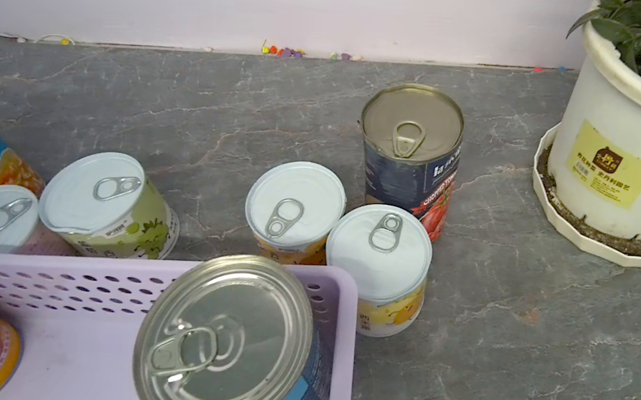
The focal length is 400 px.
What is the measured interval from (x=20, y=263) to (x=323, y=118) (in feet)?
0.932

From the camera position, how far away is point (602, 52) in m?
0.244

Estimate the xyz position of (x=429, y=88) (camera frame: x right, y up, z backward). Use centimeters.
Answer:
(8.5, 7.8, -30.1)

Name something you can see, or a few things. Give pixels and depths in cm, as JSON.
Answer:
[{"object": "blue silver-topped can", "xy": [231, 352], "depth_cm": 19.6}]

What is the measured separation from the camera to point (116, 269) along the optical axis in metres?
0.275

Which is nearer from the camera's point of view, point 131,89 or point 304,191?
point 304,191

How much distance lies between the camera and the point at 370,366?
0.287 meters

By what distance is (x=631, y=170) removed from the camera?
0.263 m

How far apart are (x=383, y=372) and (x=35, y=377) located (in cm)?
25.5

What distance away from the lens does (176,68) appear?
533mm

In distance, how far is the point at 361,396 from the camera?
0.275 m

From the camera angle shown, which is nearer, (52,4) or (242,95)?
(242,95)

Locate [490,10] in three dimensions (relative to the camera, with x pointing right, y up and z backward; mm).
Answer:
(191, 196, -437)

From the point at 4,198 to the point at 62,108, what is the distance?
7.56 inches

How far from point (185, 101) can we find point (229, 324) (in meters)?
0.350

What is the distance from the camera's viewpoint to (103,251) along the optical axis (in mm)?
336

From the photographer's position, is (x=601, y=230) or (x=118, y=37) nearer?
(x=601, y=230)

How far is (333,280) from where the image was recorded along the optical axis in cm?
24.3
